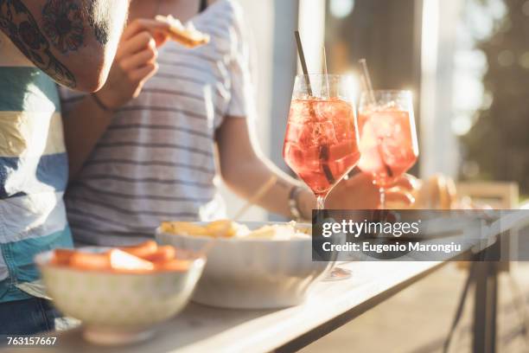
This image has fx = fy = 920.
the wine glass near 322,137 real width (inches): 3.3
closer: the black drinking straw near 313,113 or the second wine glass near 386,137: black drinking straw
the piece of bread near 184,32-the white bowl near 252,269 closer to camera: white bowl
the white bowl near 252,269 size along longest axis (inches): 6.0
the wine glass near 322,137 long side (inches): 9.2
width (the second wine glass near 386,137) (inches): 3.0
